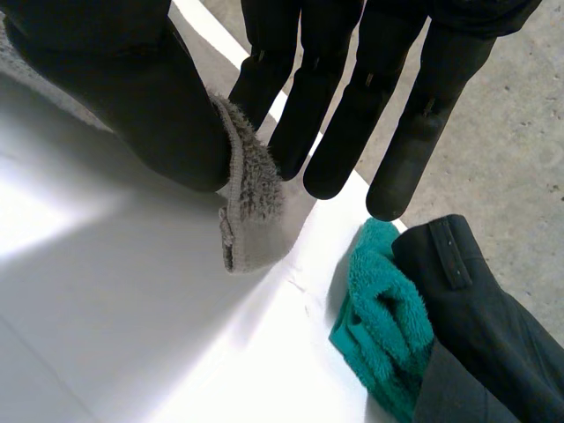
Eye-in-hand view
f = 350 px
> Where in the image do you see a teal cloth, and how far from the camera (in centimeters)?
(383, 318), 22.4 centimeters
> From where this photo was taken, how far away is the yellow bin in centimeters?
I can't spot any yellow bin.
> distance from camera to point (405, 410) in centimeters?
22.0 centimeters
